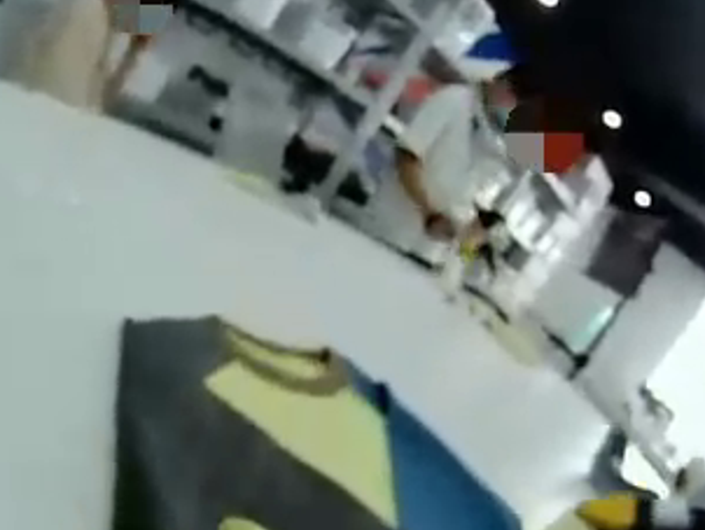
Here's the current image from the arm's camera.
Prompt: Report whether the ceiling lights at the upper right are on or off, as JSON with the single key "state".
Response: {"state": "on"}

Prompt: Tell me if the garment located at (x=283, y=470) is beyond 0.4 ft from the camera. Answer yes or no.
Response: yes

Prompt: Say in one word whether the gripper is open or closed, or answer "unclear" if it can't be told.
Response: Unclear

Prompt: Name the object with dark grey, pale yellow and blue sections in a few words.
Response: a crew-neck shirt

